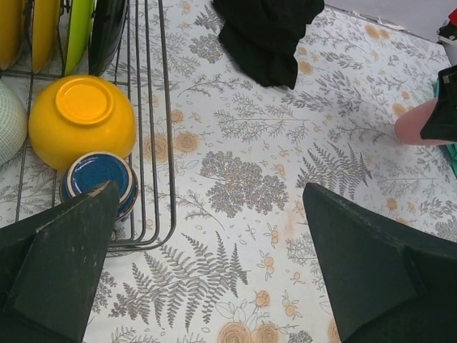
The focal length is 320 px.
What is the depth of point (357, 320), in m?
0.10
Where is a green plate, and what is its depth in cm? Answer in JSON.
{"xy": [81, 3], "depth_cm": 28.5}
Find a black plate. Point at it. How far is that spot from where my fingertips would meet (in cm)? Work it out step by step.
Where the fingertips would meet: pixel (210, 190), depth ≈ 14.9 cm
Black plate: pixel (111, 7), depth ≈ 30.0 cm
Ahead = object depth − fingertip depth = 30.0 − 14.9 = 15.1 cm
Right of the fingertips ≈ -9.6 cm
Down from the fingertips ≈ -15.5 cm
Total distance = √(ahead² + right² + down²) = √(15.1² + (-9.6)² + (-15.5)²) = 23.7 cm
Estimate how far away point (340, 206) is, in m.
0.11
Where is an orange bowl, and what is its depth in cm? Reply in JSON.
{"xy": [82, 120], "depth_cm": 29.0}
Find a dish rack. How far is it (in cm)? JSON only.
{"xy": [159, 116], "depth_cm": 41.5}
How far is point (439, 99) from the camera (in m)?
0.43
